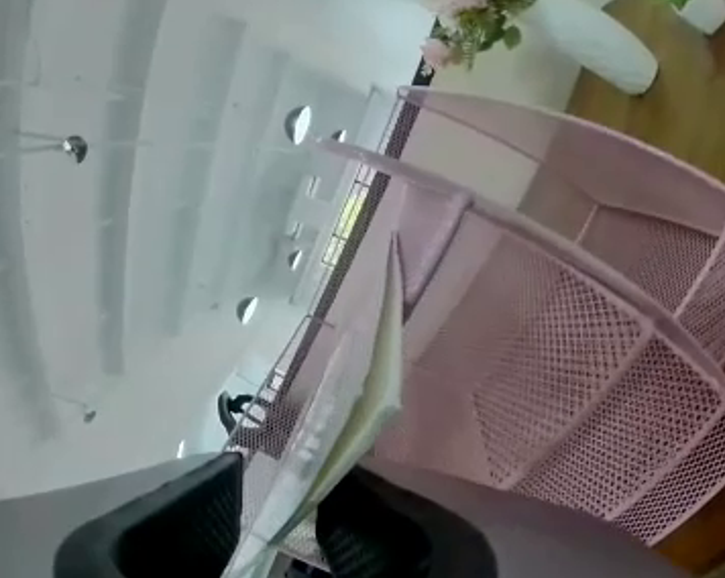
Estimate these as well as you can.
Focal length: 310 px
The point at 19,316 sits 173 centimetres from the camera.
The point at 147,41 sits 205 centimetres from the camera.
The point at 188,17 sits 236 centimetres from the camera.
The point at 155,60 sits 226 centimetres from the camera.
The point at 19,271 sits 163 centimetres from the camera.
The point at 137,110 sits 235 centimetres from the camera.
